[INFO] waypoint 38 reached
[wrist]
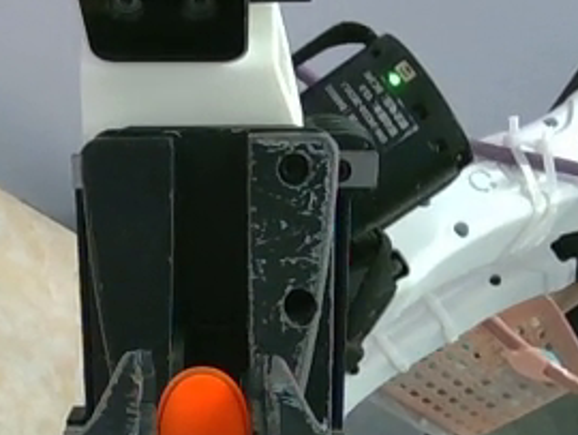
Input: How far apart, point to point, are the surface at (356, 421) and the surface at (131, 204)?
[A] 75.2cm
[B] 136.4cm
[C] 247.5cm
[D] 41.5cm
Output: [A]
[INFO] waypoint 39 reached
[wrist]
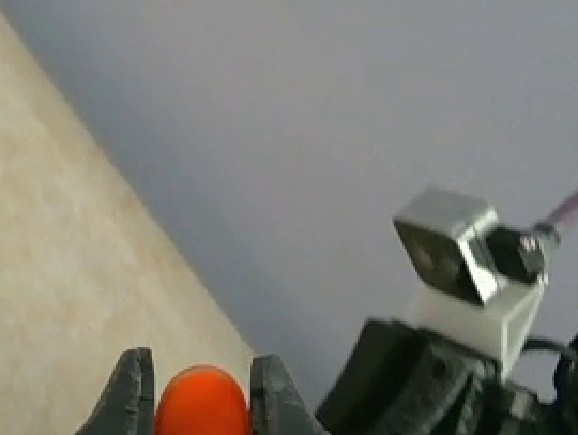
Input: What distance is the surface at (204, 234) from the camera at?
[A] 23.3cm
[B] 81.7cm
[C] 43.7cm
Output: [B]
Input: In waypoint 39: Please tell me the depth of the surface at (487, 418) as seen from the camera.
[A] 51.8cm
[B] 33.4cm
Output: [B]
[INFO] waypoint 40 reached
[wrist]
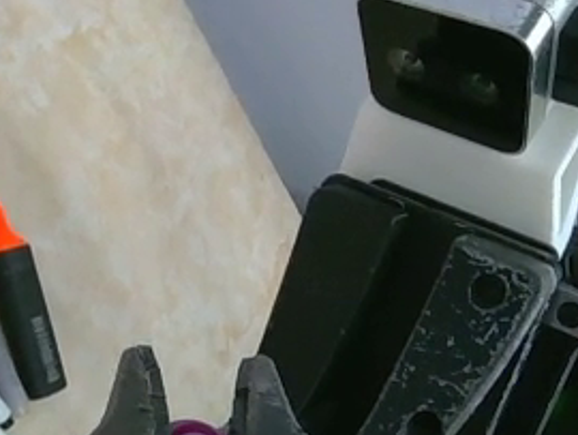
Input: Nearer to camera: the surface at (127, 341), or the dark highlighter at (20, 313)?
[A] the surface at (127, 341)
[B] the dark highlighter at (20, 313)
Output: [B]
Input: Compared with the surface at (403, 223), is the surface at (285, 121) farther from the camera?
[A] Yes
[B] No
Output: [A]
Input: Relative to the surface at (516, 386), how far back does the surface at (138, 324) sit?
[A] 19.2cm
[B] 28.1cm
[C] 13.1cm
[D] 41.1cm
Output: [B]
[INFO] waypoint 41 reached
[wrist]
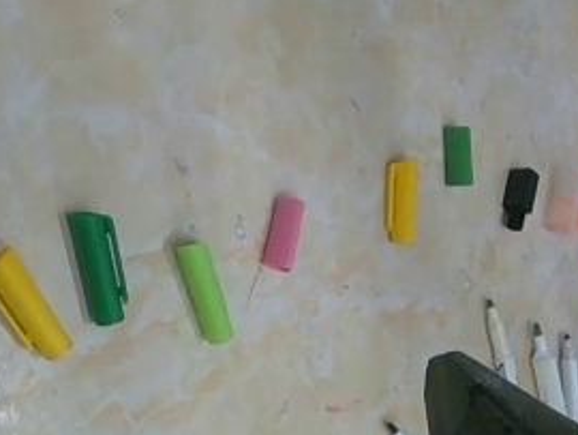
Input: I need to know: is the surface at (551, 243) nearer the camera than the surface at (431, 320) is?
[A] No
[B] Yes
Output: [A]
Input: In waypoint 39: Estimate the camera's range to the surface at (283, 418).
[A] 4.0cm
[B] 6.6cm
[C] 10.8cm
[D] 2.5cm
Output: [C]
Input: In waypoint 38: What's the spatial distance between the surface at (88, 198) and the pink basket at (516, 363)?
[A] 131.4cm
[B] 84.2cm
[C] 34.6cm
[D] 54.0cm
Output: [B]
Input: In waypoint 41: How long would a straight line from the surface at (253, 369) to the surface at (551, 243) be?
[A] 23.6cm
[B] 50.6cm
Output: [A]
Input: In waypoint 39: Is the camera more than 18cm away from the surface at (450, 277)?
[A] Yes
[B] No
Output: [A]
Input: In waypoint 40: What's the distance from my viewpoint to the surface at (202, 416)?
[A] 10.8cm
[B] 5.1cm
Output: [A]
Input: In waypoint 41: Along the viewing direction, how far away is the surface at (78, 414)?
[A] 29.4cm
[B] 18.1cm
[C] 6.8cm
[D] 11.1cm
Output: [A]
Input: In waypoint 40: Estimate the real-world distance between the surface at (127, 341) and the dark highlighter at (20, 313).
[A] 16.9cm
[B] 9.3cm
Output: [B]
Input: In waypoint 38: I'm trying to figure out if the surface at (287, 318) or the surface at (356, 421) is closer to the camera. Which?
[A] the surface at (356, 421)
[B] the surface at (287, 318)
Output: [B]
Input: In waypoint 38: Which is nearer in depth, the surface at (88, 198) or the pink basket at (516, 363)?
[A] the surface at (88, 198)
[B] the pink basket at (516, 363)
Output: [A]
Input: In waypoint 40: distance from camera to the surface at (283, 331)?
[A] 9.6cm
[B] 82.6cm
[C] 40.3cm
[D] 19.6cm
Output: [D]
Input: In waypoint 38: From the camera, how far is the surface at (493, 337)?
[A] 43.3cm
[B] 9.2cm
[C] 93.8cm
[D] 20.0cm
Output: [C]
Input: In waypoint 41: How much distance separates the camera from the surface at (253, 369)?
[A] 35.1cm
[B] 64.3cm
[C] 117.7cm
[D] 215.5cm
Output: [A]
